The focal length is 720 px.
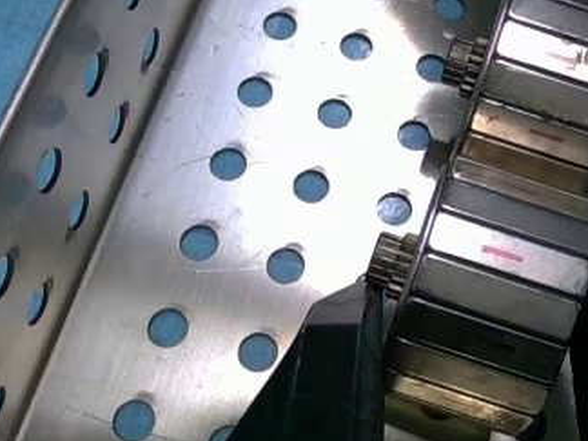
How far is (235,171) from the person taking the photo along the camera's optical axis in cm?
12.7

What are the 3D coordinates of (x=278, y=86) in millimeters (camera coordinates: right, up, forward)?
(-2, 24, 132)

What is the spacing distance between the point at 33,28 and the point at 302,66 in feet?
0.149

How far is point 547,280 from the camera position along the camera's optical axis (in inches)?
3.31

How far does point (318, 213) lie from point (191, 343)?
0.030 metres

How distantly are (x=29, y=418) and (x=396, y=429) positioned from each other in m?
0.056

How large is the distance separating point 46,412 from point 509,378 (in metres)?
0.071

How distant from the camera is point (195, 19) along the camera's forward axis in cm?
13.6

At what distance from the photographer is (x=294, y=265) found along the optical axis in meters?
0.121

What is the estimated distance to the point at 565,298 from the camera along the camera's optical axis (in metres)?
0.083

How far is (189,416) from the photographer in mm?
114

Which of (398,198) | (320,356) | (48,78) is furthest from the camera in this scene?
(398,198)

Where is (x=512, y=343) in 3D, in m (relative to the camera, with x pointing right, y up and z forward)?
(0.027, -0.015, 0.085)

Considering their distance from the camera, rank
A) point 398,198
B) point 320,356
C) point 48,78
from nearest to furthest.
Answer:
1. point 320,356
2. point 48,78
3. point 398,198

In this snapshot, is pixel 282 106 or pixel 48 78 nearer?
pixel 48 78

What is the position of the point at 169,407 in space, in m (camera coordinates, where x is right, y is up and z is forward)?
(-0.019, -0.029, 0.114)

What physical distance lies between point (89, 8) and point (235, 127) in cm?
3.4

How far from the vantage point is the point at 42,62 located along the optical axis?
3.81 inches

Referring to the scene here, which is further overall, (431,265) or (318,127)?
(318,127)

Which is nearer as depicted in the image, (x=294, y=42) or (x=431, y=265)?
(x=431, y=265)

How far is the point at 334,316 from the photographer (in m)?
0.084

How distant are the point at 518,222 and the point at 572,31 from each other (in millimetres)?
33

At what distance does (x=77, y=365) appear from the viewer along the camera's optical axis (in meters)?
0.117
